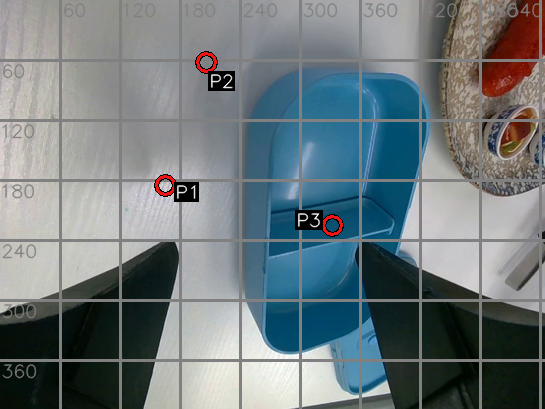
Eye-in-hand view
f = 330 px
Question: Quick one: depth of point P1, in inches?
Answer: 7.3in or so.

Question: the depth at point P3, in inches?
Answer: The depth is 8.8in.

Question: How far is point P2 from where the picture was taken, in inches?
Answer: Depth: 6.5in.

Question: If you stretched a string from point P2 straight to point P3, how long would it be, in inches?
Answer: It comes to 5.0in.

